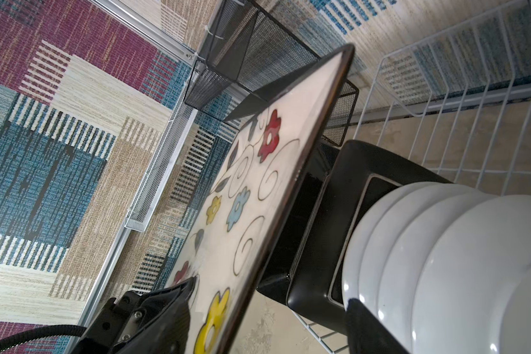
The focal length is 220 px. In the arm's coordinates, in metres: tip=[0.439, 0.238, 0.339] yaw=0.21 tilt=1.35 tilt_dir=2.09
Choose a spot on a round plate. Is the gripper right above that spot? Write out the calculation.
Round plate: at (495, 303)
Going straight down, the gripper lands at: (423, 344)
Error right in the picture ≈ 0.050 m
Error up in the picture ≈ 0.018 m
Picture right, in the arm's axes = (cos(yaw), sin(yaw)) = (cos(0.21), sin(0.21)) = (0.978, 0.208)
Picture up, in the arm's axes = (-sin(yaw), cos(yaw)) = (-0.208, 0.978)
Move = error right × picture right + error up × picture up = 0.050 × (0.978, 0.208) + 0.018 × (-0.208, 0.978) = (0.045, 0.028) m
New position = tip + move = (0.439, 0.238) + (0.045, 0.028) = (0.484, 0.266) m
Length of the move = √(0.045² + 0.028²) = 0.053 m
Lined up (within 0.02 m)? 0.053 ≥ 0.02, so no
